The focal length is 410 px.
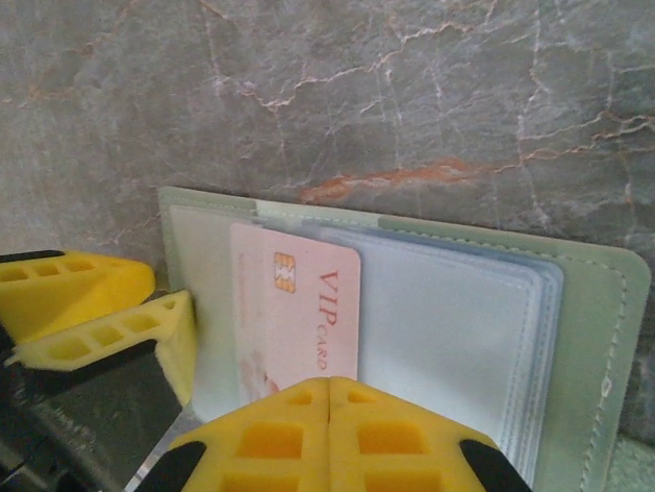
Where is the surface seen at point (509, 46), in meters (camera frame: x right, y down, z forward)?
(0.038, -0.041, 0.083)

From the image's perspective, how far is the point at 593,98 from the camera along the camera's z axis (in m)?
0.077

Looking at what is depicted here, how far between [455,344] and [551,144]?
5.1 cm

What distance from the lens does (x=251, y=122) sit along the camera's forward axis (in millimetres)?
131

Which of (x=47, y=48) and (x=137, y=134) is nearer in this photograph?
(x=137, y=134)

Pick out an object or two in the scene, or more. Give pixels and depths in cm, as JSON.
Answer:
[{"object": "pale pink VIP card", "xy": [297, 304], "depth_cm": 12.7}, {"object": "sage-green card holder", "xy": [602, 341], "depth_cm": 8.5}]

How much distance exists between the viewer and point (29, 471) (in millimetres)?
113

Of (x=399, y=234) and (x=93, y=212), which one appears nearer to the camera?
(x=399, y=234)

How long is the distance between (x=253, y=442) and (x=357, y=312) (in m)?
0.050

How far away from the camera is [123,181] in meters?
0.186

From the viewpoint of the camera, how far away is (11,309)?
0.146 meters

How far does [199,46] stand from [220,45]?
0.035 feet

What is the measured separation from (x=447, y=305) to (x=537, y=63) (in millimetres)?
57

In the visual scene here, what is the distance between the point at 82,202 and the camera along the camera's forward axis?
8.48 inches

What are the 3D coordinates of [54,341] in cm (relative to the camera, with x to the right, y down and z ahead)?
(-8.2, 2.9, 12.2)

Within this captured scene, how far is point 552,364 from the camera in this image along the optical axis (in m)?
0.092

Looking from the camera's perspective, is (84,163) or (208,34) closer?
(208,34)

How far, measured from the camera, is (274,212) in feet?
0.424
